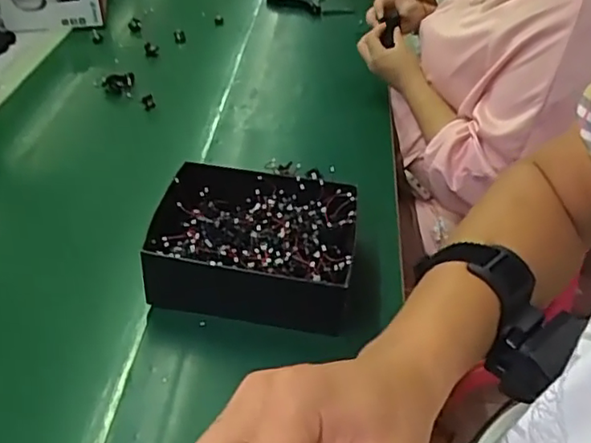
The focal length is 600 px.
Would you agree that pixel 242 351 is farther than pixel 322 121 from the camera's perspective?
No

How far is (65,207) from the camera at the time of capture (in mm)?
1112

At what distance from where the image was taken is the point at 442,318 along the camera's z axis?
0.321 m

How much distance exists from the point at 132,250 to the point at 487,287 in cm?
97.2

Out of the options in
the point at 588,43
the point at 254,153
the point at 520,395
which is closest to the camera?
the point at 520,395

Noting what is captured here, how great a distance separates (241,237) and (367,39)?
51.5 centimetres

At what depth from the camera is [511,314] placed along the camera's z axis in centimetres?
34.9

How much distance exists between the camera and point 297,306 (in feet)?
2.157

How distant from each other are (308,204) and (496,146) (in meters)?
0.322

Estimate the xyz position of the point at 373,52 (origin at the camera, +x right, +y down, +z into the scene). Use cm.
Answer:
(13.8, -29.8, 105.5)

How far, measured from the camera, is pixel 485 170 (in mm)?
896

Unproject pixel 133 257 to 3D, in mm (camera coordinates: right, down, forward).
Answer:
(-329, 73, 1204)

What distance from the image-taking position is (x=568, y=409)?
0.265m

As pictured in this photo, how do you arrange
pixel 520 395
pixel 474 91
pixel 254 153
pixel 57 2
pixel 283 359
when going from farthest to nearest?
pixel 57 2, pixel 254 153, pixel 474 91, pixel 283 359, pixel 520 395

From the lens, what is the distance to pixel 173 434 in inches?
23.24

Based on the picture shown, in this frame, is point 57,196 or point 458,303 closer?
point 458,303

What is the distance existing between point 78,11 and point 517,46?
1.100 m

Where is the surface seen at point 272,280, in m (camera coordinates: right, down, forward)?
(-0.025, 0.063, 0.640)

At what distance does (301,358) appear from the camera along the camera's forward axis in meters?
0.672

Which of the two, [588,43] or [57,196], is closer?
[588,43]

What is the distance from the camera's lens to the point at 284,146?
1079 mm

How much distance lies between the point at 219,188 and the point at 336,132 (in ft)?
1.196

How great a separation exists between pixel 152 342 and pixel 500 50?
25.43 inches
